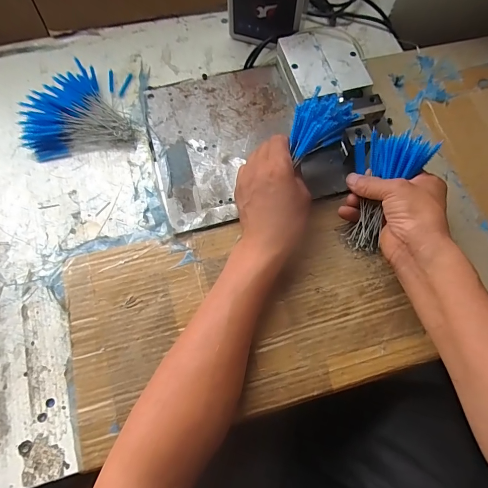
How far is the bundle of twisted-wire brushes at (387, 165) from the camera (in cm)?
38.5
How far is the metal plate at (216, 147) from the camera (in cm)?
44.9
